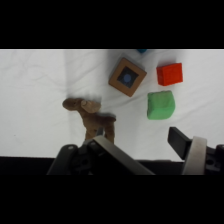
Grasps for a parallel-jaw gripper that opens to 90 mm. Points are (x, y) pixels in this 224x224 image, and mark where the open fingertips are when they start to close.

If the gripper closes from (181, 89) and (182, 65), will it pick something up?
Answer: No

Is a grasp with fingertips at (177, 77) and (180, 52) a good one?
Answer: No

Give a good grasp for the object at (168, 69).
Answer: [[167, 86], [169, 61]]

